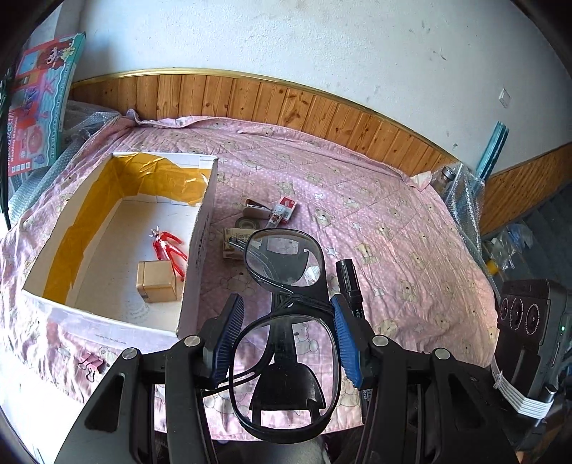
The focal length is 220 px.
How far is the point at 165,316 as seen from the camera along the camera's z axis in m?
0.268

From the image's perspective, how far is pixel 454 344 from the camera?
0.351 metres

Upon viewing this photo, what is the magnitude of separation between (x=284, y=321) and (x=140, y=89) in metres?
0.889

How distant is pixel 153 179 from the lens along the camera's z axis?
36.3 cm

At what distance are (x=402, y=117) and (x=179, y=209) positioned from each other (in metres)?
0.845

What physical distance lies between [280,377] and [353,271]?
0.308ft

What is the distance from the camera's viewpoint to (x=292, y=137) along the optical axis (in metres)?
0.733

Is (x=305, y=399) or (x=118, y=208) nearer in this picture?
(x=305, y=399)

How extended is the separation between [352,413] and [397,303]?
24.0 cm

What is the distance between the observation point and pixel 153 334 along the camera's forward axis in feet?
0.503

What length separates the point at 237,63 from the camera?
525mm

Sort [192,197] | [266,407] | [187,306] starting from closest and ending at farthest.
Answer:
[266,407] < [187,306] < [192,197]

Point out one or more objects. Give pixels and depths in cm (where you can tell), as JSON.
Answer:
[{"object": "red-and-white pack", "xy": [282, 211], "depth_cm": 45.1}, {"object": "glasses", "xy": [286, 307]}, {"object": "tape roll", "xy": [248, 223], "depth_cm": 43.1}, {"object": "bedspread", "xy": [411, 228], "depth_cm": 60.4}, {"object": "box", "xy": [200, 246]}, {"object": "gold block", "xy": [159, 282], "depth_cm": 25.4}]

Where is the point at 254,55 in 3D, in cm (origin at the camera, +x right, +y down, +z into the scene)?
(-10.0, -59.9, 50.9)

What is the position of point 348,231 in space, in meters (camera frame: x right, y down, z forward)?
(0.149, -0.026, 0.507)

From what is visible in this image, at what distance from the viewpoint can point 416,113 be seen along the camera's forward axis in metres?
0.656

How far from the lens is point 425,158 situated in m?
0.801

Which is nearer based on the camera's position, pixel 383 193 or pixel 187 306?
pixel 187 306
